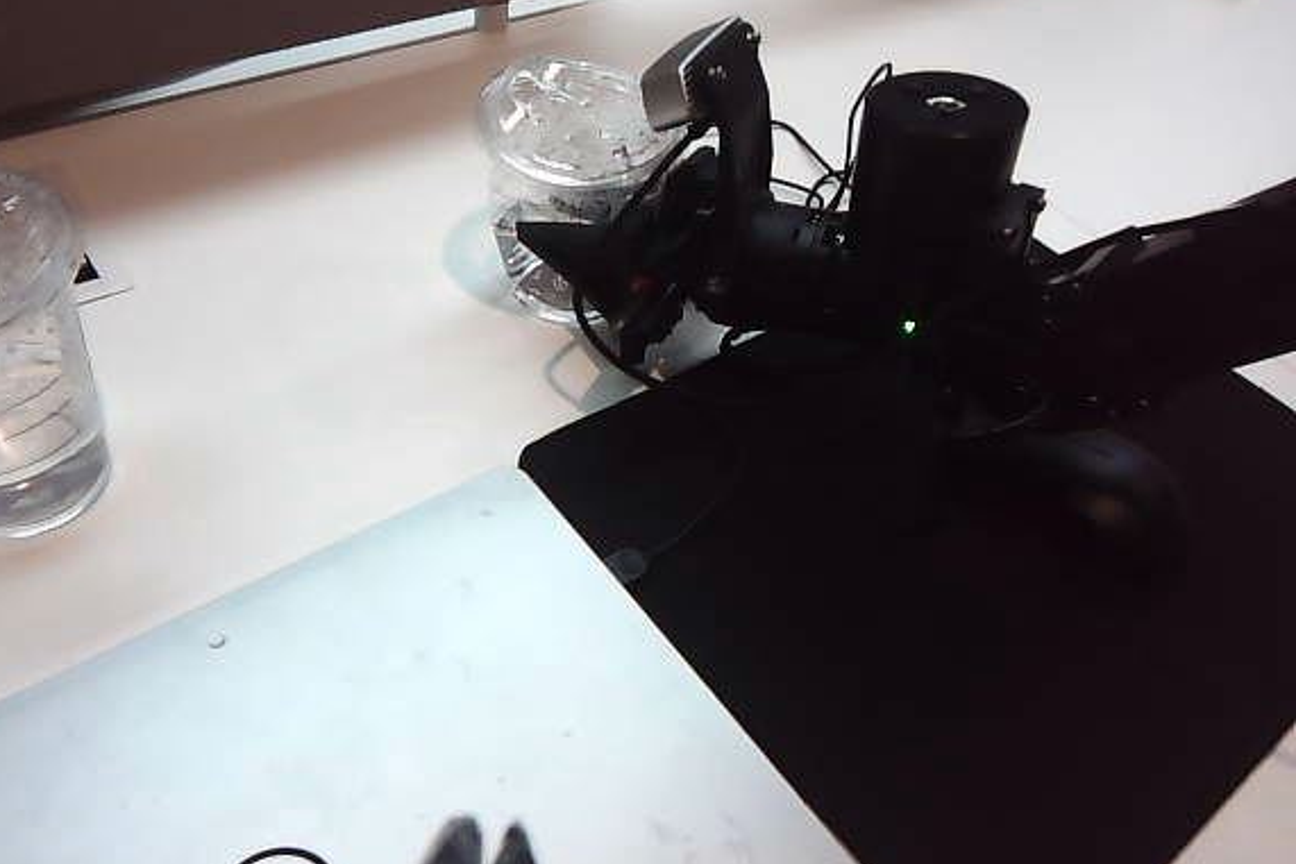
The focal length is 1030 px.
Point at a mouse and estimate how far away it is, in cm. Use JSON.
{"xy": [1101, 493], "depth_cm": 45.1}
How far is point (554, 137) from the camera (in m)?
0.474
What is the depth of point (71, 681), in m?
0.358
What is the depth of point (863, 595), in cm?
43.5
